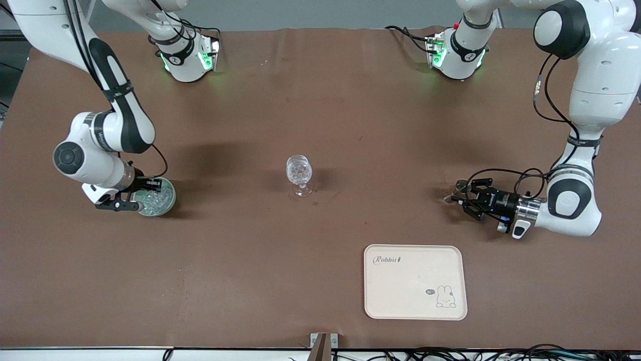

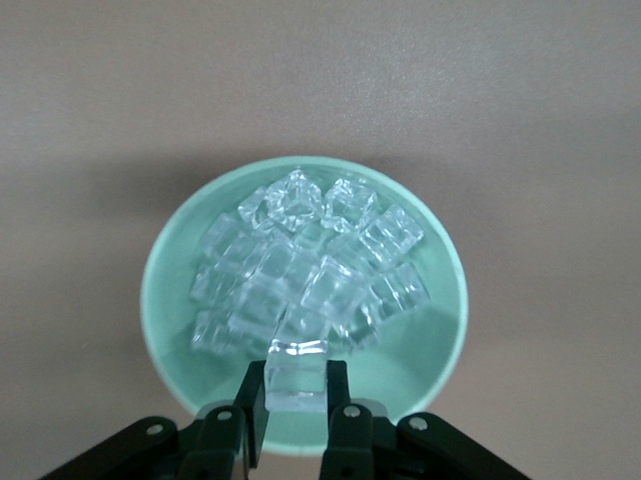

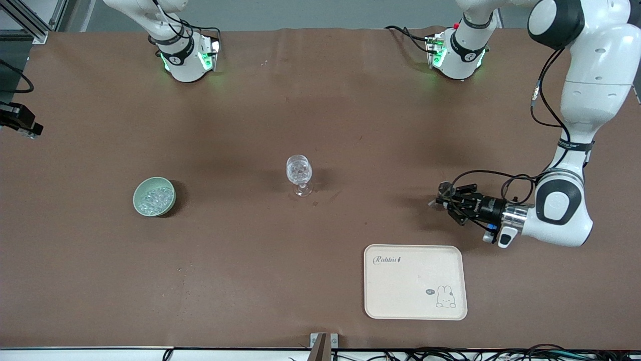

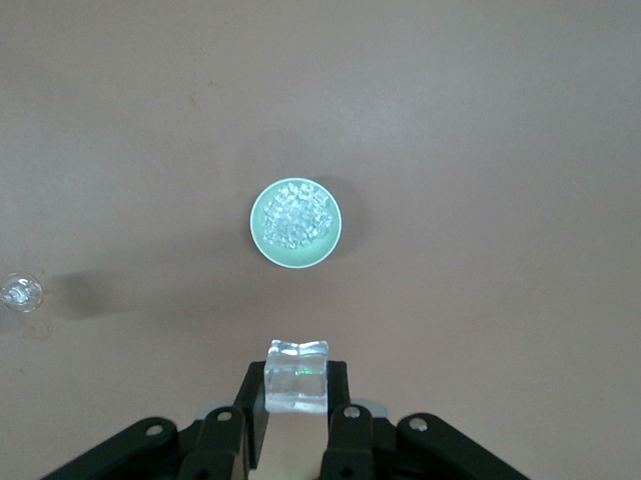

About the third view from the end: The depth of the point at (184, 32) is 17.9cm.
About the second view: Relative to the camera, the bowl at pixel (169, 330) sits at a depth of 17.2cm.
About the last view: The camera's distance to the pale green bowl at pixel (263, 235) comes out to 59.1cm.
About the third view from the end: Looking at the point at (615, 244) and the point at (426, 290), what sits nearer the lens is the point at (426, 290).
